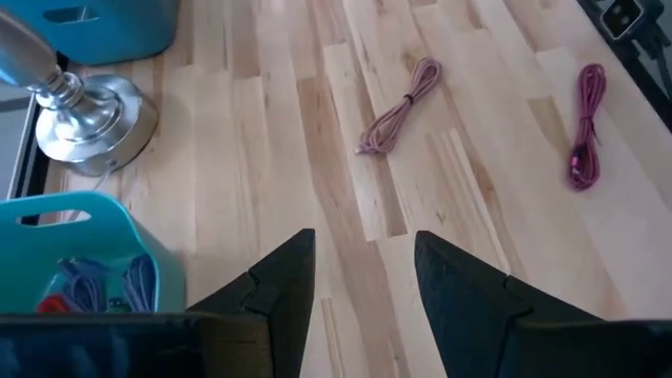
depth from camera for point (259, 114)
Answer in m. It's 0.437 meters away.
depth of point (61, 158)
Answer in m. About 0.391 meters from the camera.
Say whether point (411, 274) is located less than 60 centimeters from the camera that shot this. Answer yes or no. yes
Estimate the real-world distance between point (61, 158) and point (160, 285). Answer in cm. Estimated: 23.2 centimeters.
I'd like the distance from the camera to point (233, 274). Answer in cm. I'd estimate 35.4 centimeters.
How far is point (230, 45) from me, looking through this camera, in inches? It's 19.4 inches away.
